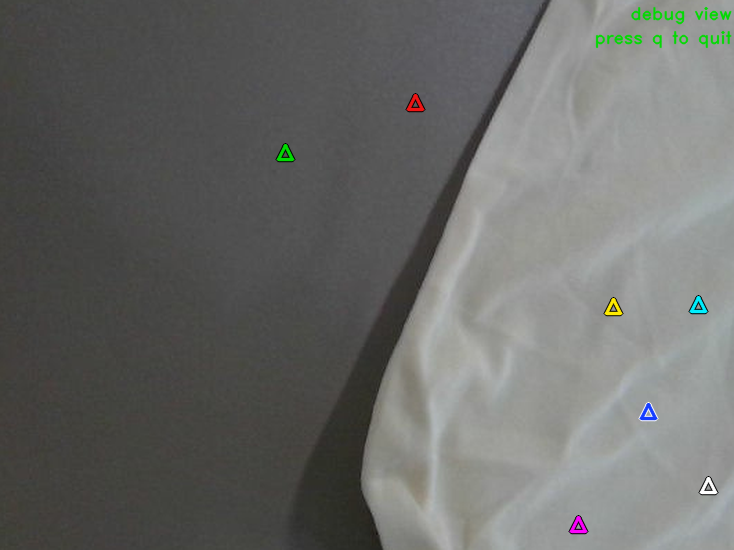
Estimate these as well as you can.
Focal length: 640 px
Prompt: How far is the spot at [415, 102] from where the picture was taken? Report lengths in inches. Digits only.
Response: 6

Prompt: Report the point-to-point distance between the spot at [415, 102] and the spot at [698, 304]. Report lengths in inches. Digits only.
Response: 4

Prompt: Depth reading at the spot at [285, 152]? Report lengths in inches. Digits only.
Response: 6

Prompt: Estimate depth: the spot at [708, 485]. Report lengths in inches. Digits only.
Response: 8

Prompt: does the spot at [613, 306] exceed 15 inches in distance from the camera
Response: no

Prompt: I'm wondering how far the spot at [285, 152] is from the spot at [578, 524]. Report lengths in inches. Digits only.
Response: 5

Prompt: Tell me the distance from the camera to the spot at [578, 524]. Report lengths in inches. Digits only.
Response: 7

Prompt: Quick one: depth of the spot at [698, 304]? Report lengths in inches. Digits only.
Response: 8

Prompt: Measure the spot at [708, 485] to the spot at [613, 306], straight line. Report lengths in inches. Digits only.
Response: 3

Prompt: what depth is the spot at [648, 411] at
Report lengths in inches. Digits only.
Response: 7

